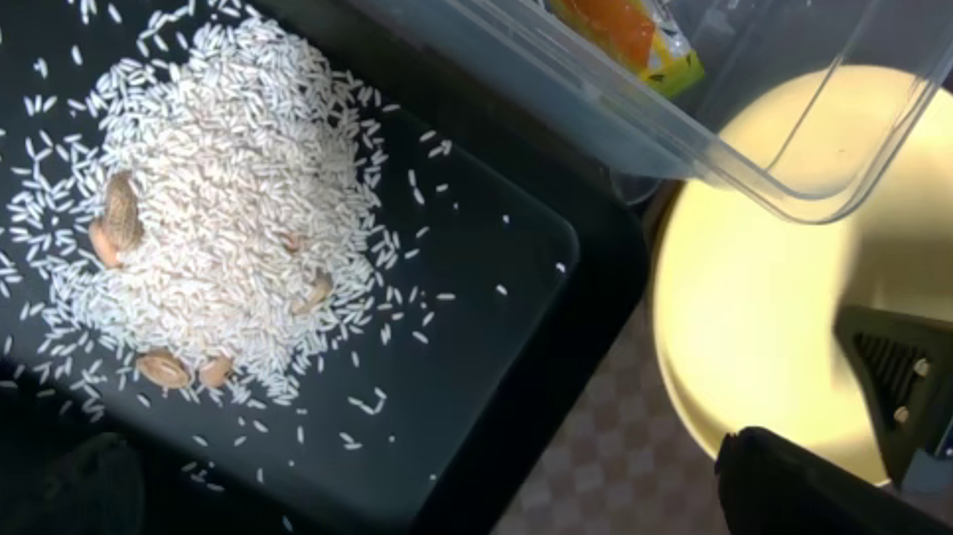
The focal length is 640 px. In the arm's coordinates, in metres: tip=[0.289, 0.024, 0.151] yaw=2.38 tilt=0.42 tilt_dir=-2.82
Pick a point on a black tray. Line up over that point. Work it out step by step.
Black tray: pixel (484, 385)
Going straight down, the gripper lands at: (338, 291)
Offset right in the picture ≈ 0.060 m
Offset up in the picture ≈ -0.041 m
Picture right, in the arm's axes = (cos(yaw), sin(yaw)) = (cos(2.38), sin(2.38)) = (-0.724, 0.690)
Picture up, in the arm's axes = (-sin(yaw), cos(yaw)) = (-0.690, -0.724)
Move = offset right × picture right + offset up × picture up = 0.060 × (-0.724, 0.690) + (-0.041) × (-0.690, -0.724) = (-0.015, 0.071) m
Target = tip + move = (0.289, 0.024) + (-0.015, 0.071) = (0.274, 0.095) m
Distance to move = √((-0.015)² + 0.071²) = 0.073 m
Lined up already (within 0.02 m)? 0.073 ≥ 0.02, so no
